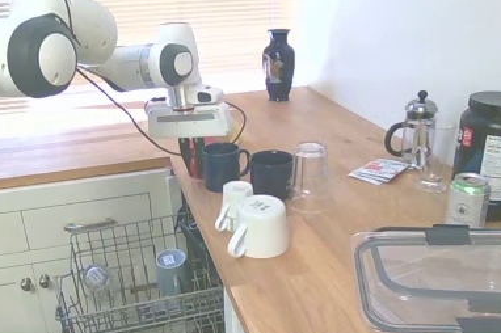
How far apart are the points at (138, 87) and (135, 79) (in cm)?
2.3
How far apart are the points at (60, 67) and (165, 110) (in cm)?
51.3
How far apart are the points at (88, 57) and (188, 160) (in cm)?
43.7
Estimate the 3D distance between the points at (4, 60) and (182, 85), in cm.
50.7
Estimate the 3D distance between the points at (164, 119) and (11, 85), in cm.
53.7
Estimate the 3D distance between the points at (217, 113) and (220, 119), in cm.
1.7
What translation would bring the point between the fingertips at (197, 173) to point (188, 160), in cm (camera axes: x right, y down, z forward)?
-2.1, -3.1, -1.7
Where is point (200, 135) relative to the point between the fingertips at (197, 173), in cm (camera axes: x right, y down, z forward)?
0.6, -8.7, -5.0
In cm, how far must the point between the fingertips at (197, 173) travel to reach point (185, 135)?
10.1
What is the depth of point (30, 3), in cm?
73.3
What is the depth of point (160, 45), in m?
1.028
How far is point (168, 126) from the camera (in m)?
1.189
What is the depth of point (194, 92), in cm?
111.8
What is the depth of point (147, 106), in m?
1.208
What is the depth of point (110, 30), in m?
0.837
